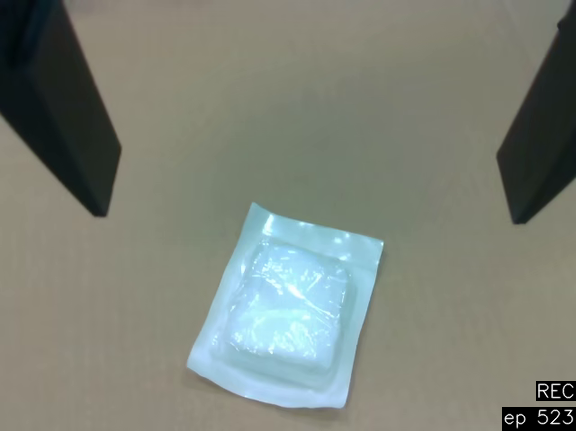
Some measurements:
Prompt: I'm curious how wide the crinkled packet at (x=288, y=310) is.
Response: 7 cm

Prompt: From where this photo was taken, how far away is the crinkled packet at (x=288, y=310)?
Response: 23 cm

